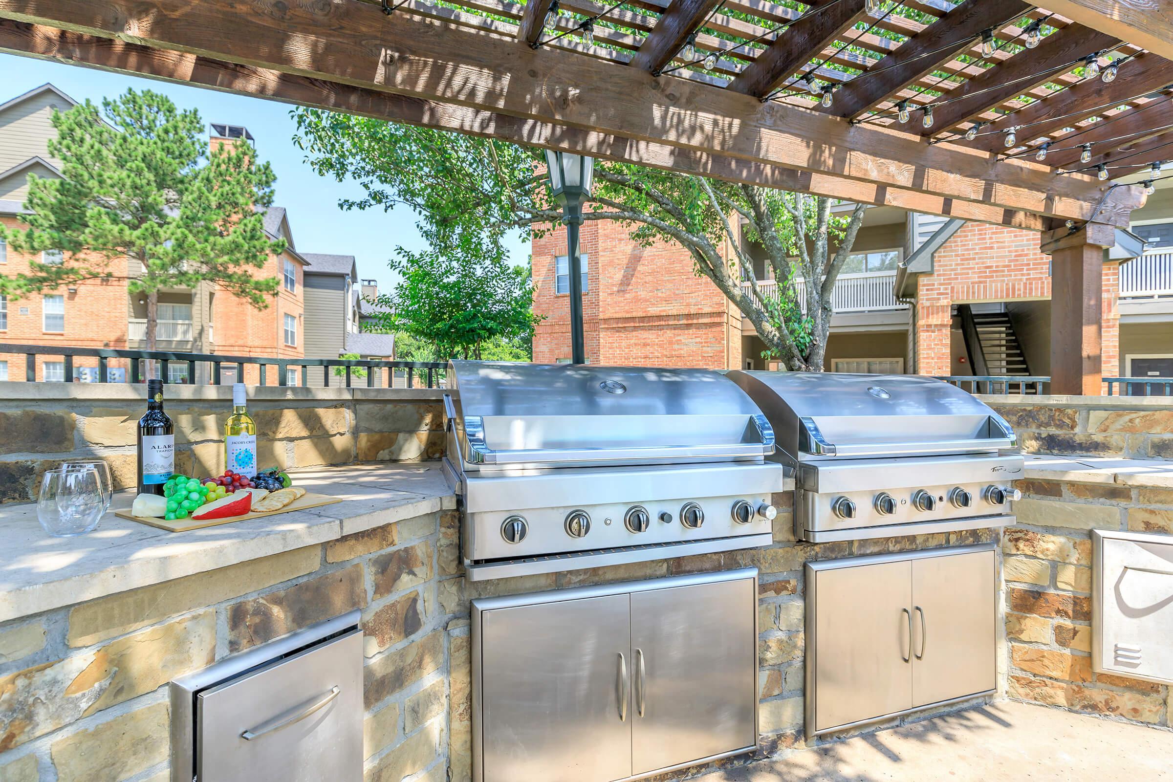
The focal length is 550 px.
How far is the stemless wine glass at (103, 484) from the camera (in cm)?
127.9
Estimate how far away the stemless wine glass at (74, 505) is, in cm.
120.3
